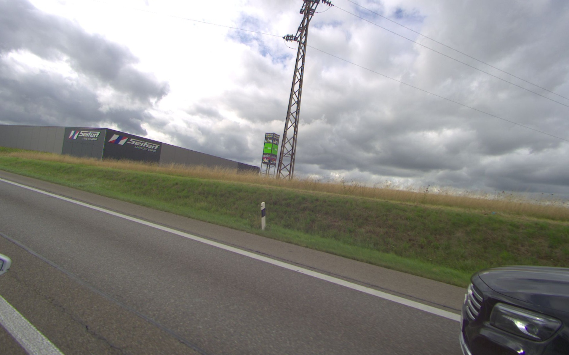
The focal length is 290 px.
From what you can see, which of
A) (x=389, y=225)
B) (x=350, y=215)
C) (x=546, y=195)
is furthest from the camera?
(x=546, y=195)

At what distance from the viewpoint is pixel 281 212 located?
11833 millimetres

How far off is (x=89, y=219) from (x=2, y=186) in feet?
24.6

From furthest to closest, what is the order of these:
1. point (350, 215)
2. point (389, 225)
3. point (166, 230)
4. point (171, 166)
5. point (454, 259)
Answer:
point (171, 166) > point (350, 215) > point (389, 225) > point (454, 259) > point (166, 230)

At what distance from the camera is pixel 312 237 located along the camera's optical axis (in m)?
9.16

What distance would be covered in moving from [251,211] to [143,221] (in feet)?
15.8

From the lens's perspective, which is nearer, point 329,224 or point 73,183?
point 329,224

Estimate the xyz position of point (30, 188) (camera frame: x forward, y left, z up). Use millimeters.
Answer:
(12248, 10699, -133)

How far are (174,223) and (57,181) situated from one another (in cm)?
1322

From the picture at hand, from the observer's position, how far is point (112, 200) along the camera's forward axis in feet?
41.2

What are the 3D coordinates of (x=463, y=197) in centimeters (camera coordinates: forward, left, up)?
(1231, -750, -50)

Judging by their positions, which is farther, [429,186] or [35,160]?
[35,160]

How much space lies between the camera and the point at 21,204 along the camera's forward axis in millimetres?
8348

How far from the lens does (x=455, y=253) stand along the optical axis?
8.44m

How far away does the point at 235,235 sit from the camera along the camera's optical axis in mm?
8231

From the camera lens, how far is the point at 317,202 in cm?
1193

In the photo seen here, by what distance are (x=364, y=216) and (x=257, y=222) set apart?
388 cm

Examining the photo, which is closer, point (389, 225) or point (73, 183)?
point (389, 225)

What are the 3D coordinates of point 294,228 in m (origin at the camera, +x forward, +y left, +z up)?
(10.74, -0.31, -1.53)

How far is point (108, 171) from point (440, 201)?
67.0 feet

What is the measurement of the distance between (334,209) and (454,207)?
487 cm

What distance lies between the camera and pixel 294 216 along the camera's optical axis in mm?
11391

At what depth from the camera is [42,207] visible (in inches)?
321
